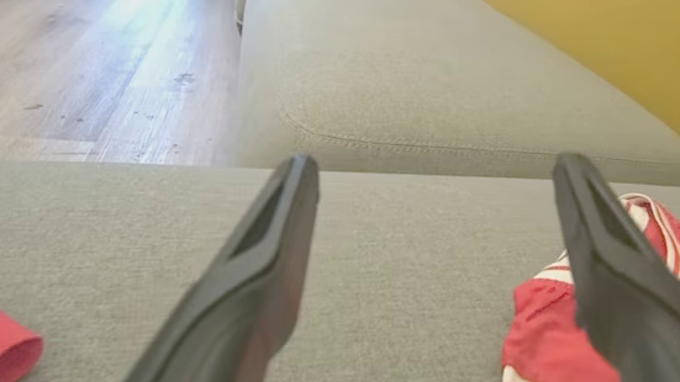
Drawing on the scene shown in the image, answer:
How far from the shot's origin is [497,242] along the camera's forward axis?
0.370 meters

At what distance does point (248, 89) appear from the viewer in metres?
0.799

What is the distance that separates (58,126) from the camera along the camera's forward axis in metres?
1.263

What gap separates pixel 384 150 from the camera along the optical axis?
2.015 ft

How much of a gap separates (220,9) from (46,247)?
208.4 centimetres

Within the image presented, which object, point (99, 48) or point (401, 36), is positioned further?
point (99, 48)

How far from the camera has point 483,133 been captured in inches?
25.35

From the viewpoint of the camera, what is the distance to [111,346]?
0.265 m

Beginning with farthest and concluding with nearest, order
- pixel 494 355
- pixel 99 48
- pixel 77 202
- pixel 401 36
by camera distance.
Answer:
1. pixel 99 48
2. pixel 401 36
3. pixel 77 202
4. pixel 494 355

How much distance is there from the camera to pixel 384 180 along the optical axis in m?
0.448

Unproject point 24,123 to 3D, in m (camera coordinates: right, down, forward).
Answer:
(-0.605, -0.135, 1.253)

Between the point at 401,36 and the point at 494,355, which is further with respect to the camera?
the point at 401,36

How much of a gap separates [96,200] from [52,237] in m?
0.045

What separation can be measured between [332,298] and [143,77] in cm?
137.7

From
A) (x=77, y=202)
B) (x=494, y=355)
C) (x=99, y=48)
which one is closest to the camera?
(x=494, y=355)

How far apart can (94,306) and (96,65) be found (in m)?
1.435

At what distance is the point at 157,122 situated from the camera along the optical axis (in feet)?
4.418

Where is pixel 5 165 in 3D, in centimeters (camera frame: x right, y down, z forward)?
(-20.5, -1.7, 40.4)

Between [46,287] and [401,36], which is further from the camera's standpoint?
[401,36]

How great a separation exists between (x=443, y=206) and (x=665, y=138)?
466 millimetres

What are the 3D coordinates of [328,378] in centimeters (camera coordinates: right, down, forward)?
(-0.3, 7.7, 26.0)

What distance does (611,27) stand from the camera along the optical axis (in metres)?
0.982

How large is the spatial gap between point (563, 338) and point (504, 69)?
0.588 metres
